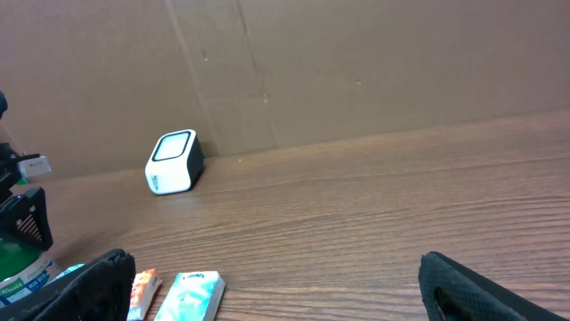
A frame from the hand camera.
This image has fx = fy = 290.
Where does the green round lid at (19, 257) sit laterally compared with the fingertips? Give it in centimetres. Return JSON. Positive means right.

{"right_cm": -29.5}

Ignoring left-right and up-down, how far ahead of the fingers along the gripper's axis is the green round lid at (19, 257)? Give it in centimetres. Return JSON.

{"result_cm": 17.2}

